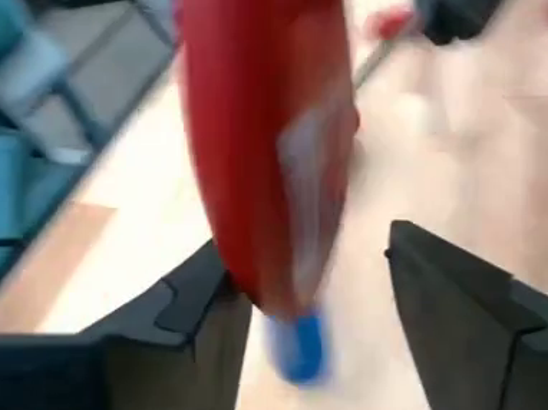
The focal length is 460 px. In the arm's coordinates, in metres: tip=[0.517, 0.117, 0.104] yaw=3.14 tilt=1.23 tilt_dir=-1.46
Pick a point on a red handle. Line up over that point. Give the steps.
Red handle: pixel (263, 118)
Spot straight below the gripper: (391, 406)
Error right in the picture ≈ 0.003 m
Error up in the picture ≈ -0.021 m, ignoring height (the point only appears above the landing spot because of the viewpoint)
Picture right, in the arm's axes = (cos(yaw), sin(yaw)) = (cos(3.14), sin(3.14)) = (-1.000, 0.002)
Picture up, in the arm's axes = (-sin(yaw), cos(yaw)) = (-0.002, -1.000)
Move = error right × picture right + error up × picture up = 0.003 × (-1.000, 0.002) + (-0.021) × (-0.002, -1.000) = (-0.003, 0.021) m
Goal = tip + move = (0.517, 0.117) + (-0.003, 0.021) = (0.514, 0.138) m
Length of the move = √((-0.003)² + 0.021²) = 0.021 m
Lined up already (within 0.02 m)? 0.021 ≥ 0.02, so no
